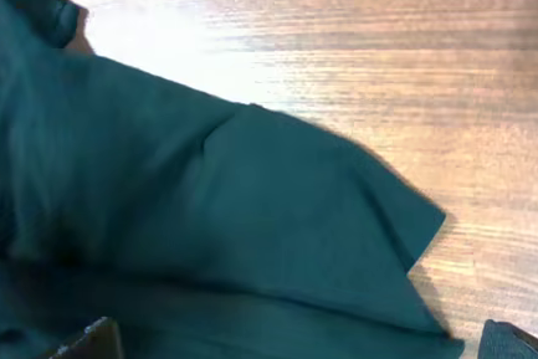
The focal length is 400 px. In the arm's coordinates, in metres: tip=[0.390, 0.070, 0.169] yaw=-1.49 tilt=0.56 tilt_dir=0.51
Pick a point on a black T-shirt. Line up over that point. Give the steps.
Black T-shirt: at (142, 203)
Spot straight below the gripper: (379, 265)
Error right in the picture ≈ -0.186 m
Error up in the picture ≈ 0.041 m
Picture right, in the arm's axes = (cos(yaw), sin(yaw)) = (cos(-1.49), sin(-1.49)) = (0.081, -0.997)
Picture up, in the arm's axes = (-sin(yaw), cos(yaw)) = (0.997, 0.081)
Move = error right × picture right + error up × picture up = -0.186 × (0.081, -0.997) + 0.041 × (0.997, 0.081) = (0.026, 0.189) m
New position = tip + move = (0.390, 0.070) + (0.026, 0.189) = (0.416, 0.259) m
Distance to move = √(0.026² + 0.189²) = 0.191 m
Lined up before the move (within 0.02 m)? 0.191 ≥ 0.02, so no
